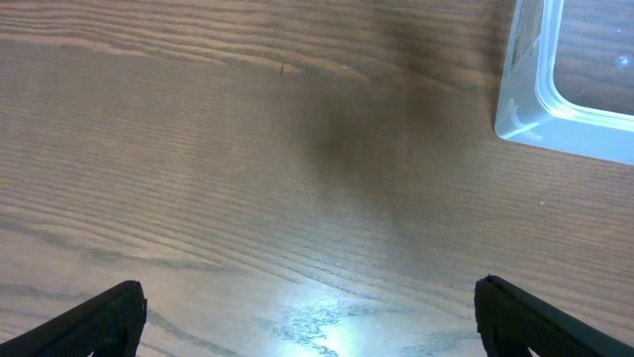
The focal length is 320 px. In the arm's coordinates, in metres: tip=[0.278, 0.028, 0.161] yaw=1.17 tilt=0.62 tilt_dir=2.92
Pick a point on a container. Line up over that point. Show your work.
Container: pixel (542, 108)
Spot straight below the gripper: (344, 251)
Gap right in the picture ≈ 0.109 m
Gap up in the picture ≈ 0.082 m
Picture right, in the arm's axes = (cos(yaw), sin(yaw)) = (cos(1.17), sin(1.17)) = (0.390, 0.921)
Picture up, in the arm's axes = (-sin(yaw), cos(yaw)) = (-0.921, 0.390)
Move = gap right × picture right + gap up × picture up = 0.109 × (0.390, 0.921) + 0.082 × (-0.921, 0.390) = (-0.033, 0.132) m
New position = tip + move = (0.278, 0.028) + (-0.033, 0.132) = (0.245, 0.160) m
Length of the move = √((-0.033)² + 0.132²) = 0.136 m
Lined up before the move (within 0.02 m)? 0.136 ≥ 0.02, so no
